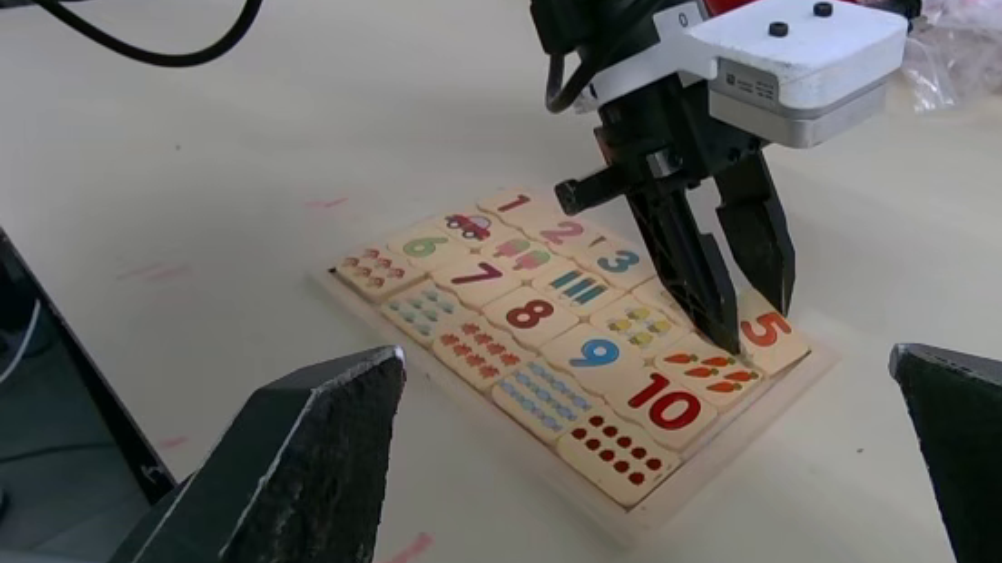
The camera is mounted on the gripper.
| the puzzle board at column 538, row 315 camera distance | 303 mm |
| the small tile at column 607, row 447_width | 36 mm |
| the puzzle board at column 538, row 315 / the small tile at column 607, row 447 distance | 77 mm |
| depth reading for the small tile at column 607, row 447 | 249 mm |
